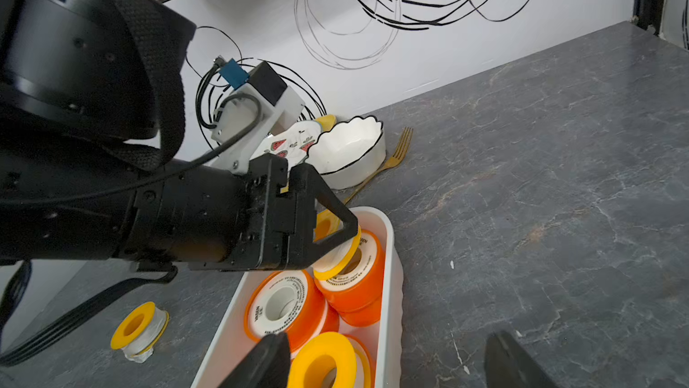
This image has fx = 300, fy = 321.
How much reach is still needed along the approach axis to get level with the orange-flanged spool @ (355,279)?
0.138 m
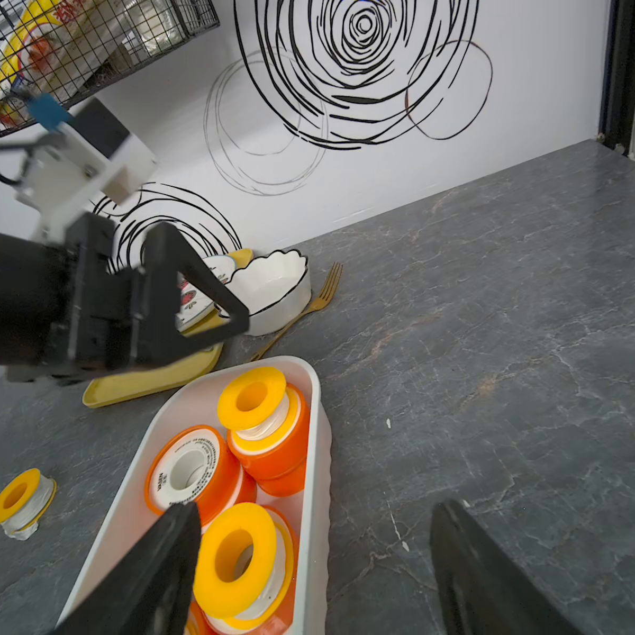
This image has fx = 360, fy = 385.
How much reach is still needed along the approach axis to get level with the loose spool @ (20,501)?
0.189 m
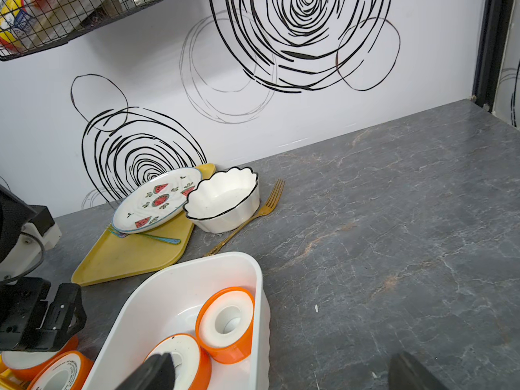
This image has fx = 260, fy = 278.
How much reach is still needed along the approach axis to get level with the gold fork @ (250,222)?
0.330 m
